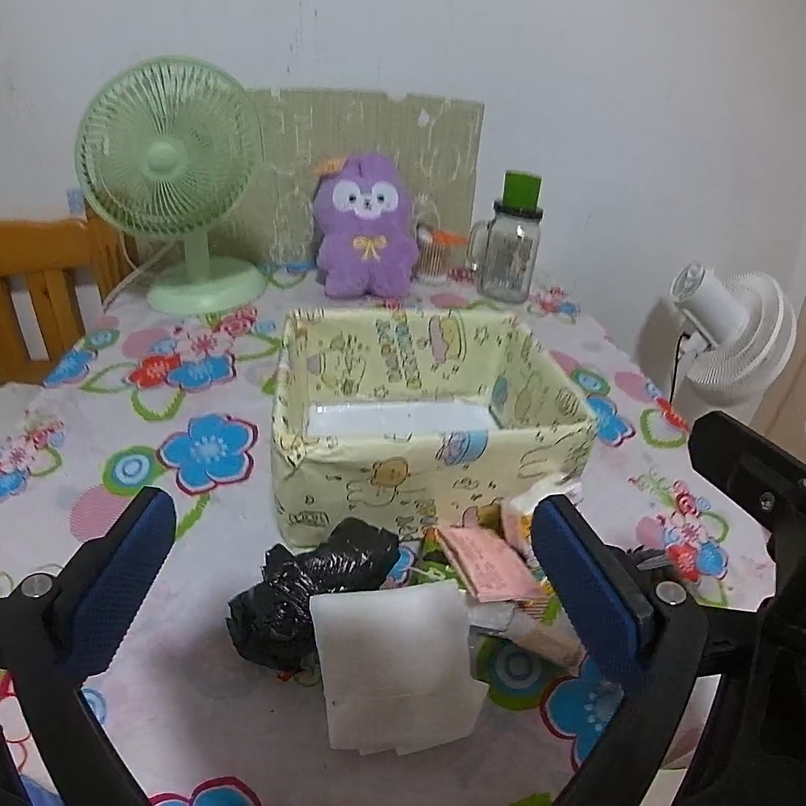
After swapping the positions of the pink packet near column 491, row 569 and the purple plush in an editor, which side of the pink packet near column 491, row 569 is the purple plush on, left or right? right
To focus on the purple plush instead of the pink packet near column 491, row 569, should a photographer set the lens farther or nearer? farther
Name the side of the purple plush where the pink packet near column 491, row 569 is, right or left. right
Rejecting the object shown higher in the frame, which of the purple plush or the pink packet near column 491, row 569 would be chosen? the pink packet
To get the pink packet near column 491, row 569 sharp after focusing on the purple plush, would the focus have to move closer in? yes
